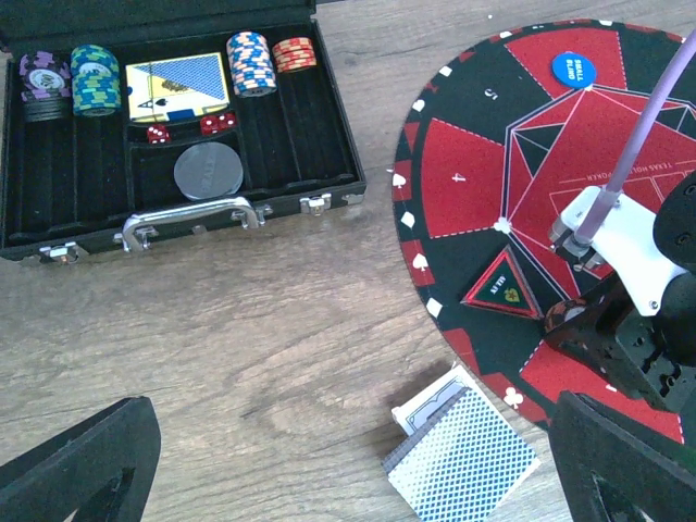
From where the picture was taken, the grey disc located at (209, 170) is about 0.38 meters away.
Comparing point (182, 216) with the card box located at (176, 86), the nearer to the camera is point (182, 216).
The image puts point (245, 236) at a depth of 0.38 meters.
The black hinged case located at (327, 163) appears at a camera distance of 0.40 meters.
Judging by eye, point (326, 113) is 0.42 meters from the camera.
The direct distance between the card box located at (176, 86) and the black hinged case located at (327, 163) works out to 0.16 meters.
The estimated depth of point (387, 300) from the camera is 0.36 meters.
